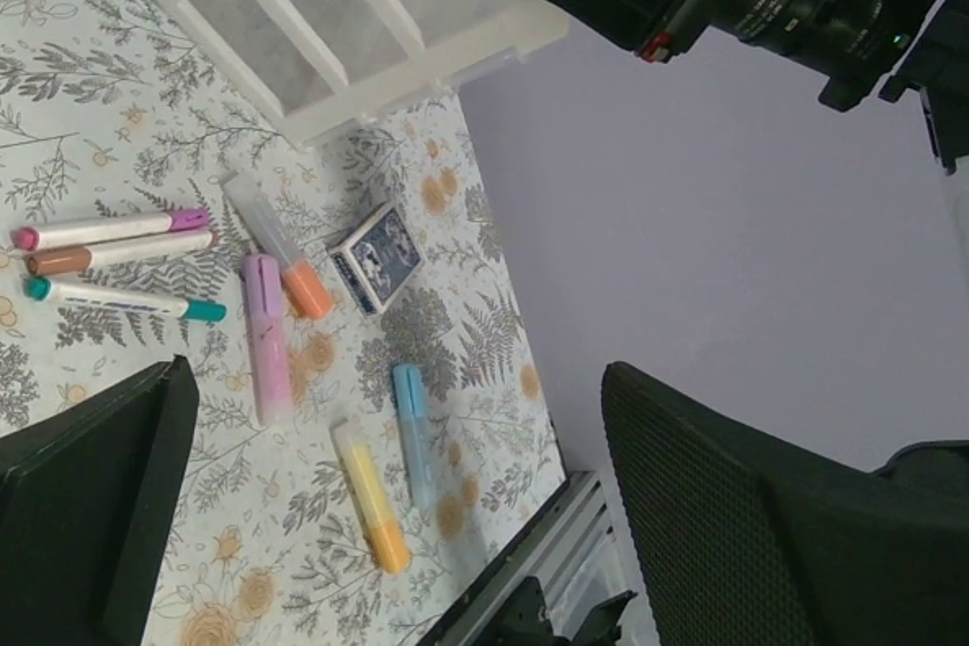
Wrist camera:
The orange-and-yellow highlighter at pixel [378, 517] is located 41 centimeters from the end effector's fingertips.
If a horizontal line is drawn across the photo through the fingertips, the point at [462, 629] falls below it.
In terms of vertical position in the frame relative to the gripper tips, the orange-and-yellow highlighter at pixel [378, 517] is further down.
